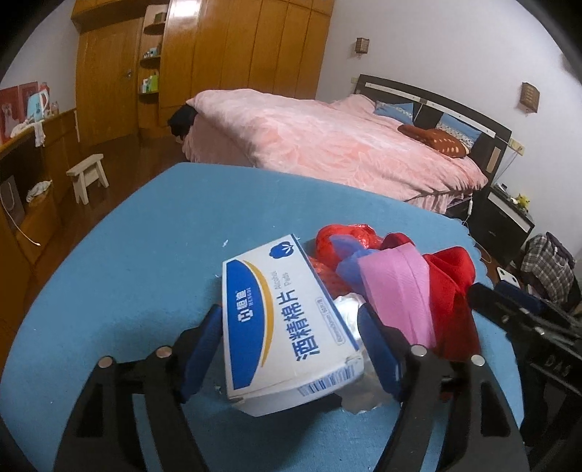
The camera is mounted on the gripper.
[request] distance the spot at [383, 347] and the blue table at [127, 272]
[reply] approximately 22.1 centimeters
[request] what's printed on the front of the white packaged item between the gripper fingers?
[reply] It has dark blue lettering on white, next to a blue panel with a yellow curved stripe.
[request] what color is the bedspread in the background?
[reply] Pink
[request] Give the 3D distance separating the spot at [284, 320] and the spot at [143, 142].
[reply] approximately 293.3 centimeters
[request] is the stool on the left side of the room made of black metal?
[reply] No, the stool is pale and looks wooden, not black metal.
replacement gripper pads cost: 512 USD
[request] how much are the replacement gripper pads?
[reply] 512 USD
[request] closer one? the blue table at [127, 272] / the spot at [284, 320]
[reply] the spot at [284, 320]
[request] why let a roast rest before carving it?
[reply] Resting lets the juices settle back into the meat, so less runs out when you cut it.
